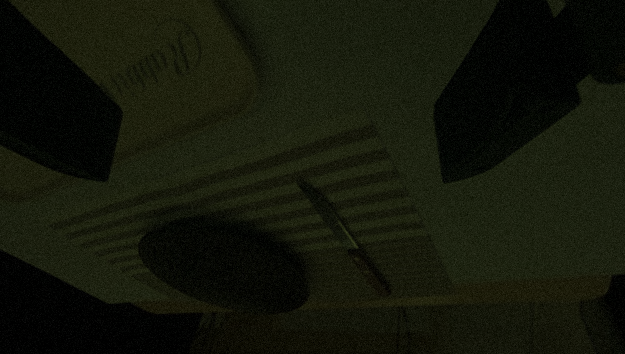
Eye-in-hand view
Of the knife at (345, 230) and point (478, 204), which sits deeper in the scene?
the knife at (345, 230)
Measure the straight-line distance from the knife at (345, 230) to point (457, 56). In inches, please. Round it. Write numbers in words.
seven inches
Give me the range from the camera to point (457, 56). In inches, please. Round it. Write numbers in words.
seven inches
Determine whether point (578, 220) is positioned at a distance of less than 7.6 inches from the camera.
no
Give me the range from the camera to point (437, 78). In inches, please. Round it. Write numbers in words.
seven inches
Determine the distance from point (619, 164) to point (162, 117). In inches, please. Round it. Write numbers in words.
thirteen inches
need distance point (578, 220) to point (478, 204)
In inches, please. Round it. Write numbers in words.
three inches
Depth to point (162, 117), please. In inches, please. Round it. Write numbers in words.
nine inches
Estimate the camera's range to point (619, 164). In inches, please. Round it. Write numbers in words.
eight inches
